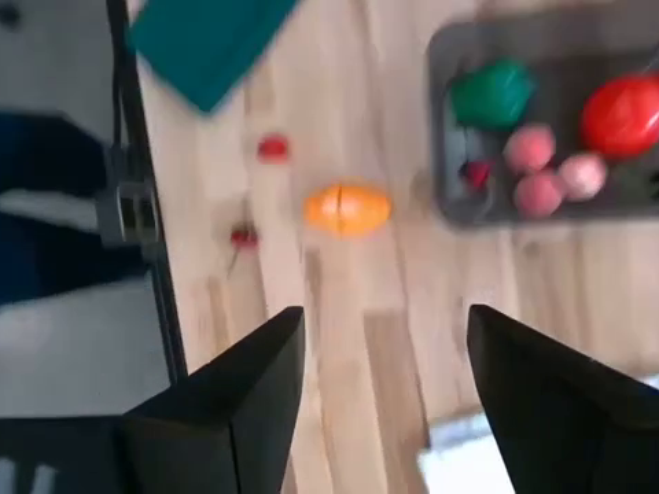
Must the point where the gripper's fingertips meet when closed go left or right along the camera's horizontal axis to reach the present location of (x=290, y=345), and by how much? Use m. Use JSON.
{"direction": "left", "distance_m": 0.023}

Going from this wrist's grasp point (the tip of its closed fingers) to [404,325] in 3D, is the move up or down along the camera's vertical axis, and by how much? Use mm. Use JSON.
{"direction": "down", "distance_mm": 49}

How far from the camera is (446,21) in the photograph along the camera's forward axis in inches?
14.12

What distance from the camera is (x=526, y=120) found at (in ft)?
1.13

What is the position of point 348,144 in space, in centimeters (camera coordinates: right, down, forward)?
(1.7, -8.8, 38.6)

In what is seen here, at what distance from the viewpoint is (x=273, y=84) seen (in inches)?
15.71

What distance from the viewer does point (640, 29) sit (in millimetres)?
303

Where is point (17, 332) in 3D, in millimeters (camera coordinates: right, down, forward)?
(-1098, 303, 1612)

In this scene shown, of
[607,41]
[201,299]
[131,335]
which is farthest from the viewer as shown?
[131,335]

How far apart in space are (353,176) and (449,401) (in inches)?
8.30

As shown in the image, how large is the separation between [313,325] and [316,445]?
11.2 centimetres

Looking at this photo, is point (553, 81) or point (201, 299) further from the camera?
point (201, 299)

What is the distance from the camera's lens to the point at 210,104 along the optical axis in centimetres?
40.2

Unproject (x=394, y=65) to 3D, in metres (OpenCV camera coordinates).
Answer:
(0.055, -0.152, 0.371)

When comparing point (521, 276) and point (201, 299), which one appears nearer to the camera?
point (521, 276)

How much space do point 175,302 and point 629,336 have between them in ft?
1.31

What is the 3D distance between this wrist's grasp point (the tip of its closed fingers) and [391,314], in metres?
0.28

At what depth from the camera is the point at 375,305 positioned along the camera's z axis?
15.30 inches

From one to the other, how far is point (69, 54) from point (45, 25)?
125mm

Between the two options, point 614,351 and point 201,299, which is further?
point 201,299

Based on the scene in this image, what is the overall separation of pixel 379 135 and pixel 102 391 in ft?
5.01

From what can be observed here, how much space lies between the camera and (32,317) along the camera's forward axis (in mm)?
1591

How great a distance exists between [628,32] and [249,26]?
297 mm

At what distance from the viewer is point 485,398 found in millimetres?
94

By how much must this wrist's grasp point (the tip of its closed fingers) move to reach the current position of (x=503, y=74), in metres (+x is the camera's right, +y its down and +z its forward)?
(0.107, -0.140, 0.200)

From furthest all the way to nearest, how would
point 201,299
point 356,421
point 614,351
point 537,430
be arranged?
point 201,299
point 356,421
point 614,351
point 537,430

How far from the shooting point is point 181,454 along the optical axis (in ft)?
0.15
